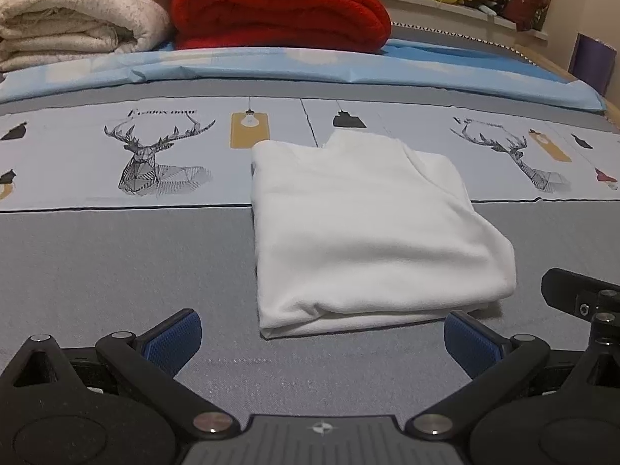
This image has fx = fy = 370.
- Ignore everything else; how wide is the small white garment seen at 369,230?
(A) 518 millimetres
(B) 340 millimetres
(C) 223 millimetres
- C
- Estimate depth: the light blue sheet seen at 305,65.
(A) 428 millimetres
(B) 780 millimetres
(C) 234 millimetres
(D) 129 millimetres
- B
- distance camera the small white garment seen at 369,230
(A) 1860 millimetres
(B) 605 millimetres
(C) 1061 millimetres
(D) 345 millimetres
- D
